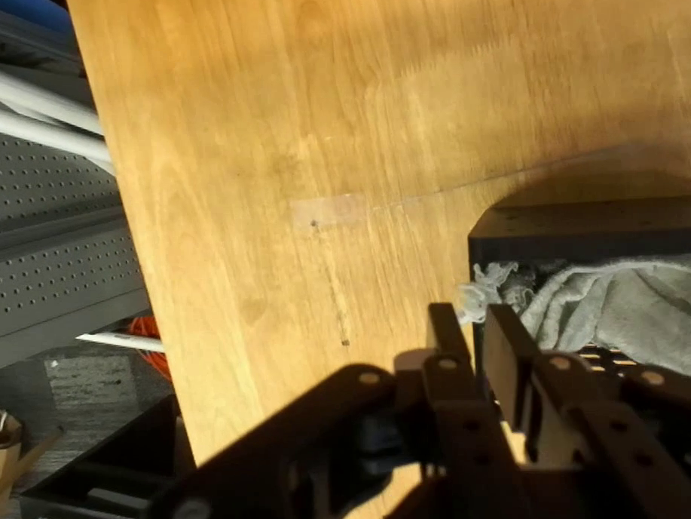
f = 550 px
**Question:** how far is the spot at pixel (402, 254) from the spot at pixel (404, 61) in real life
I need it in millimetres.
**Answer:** Close to 123mm.

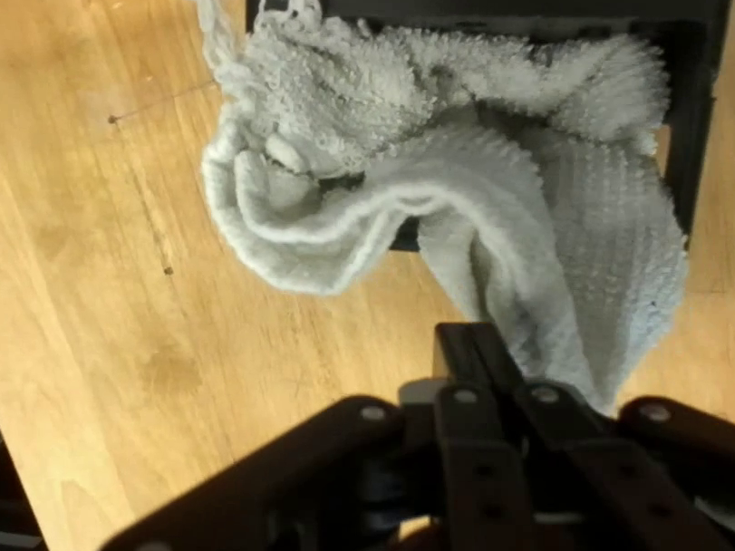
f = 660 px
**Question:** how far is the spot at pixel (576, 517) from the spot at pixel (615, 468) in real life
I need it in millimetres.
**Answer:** Close to 9mm.

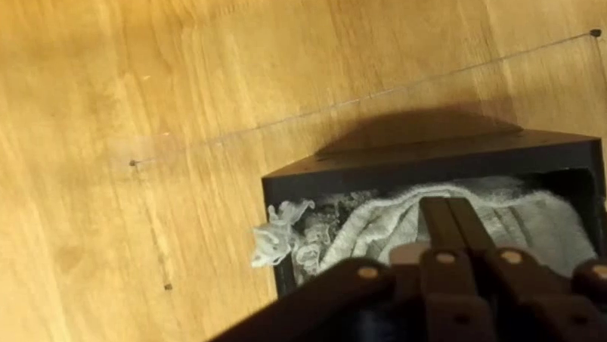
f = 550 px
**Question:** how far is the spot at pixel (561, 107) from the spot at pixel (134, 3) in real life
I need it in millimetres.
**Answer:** Close to 280mm.

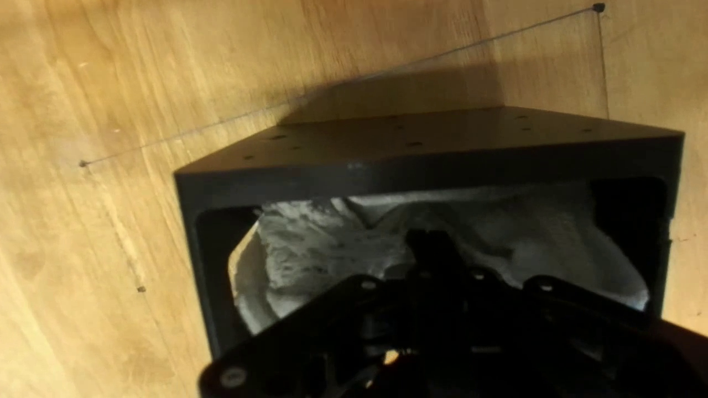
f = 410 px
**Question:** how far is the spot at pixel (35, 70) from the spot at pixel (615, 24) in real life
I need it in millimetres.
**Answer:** Close to 322mm.

